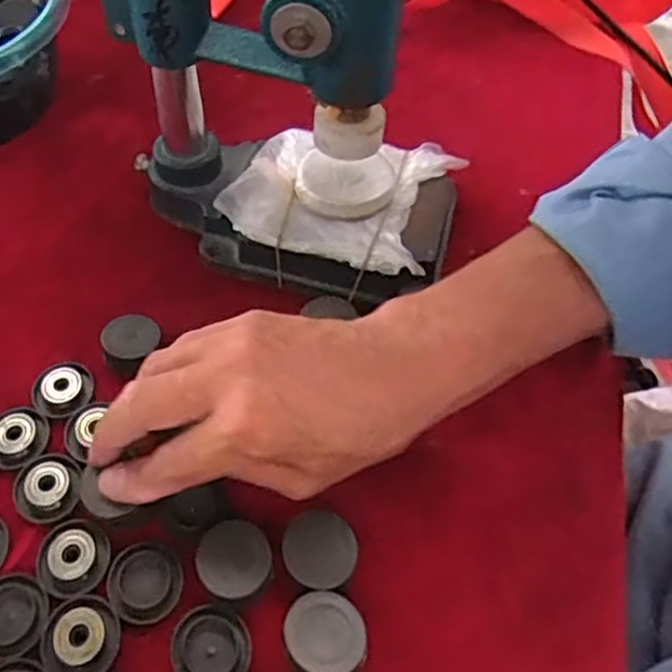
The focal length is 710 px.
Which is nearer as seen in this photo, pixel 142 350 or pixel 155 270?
pixel 142 350

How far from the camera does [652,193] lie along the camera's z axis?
1.164ft

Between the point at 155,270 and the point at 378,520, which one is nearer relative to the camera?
the point at 378,520

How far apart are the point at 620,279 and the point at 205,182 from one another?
0.796 ft

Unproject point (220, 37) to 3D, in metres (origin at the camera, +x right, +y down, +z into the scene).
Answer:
(-0.061, -0.161, 0.358)

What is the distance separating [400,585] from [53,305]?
242mm

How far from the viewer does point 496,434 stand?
38.5 centimetres

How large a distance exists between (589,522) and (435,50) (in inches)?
15.53

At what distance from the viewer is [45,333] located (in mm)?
399

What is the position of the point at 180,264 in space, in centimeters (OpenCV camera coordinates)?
(-9.9, -4.5, 43.7)

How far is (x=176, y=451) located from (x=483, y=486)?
151 millimetres

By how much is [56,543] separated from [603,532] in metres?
0.249

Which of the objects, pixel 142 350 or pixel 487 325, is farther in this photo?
pixel 142 350

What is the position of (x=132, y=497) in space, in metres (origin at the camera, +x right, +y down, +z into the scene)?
(-0.094, 0.072, 0.328)

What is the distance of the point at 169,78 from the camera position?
387 millimetres

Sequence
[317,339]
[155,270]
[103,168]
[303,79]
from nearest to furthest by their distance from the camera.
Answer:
[317,339] < [303,79] < [155,270] < [103,168]

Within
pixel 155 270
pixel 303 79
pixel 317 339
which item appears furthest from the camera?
pixel 155 270

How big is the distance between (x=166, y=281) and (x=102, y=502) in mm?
144

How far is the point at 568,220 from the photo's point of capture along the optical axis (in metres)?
0.358

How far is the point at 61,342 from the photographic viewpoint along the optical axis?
1.298 ft

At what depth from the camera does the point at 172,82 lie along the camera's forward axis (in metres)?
0.391

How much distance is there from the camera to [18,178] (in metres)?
0.463

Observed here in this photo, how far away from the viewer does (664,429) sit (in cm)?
70.2
